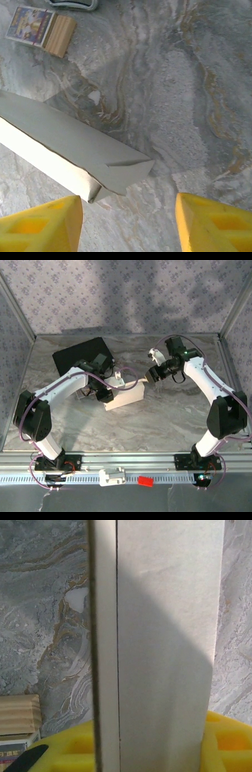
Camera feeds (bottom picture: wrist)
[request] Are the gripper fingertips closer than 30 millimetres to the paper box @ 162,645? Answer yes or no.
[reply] no
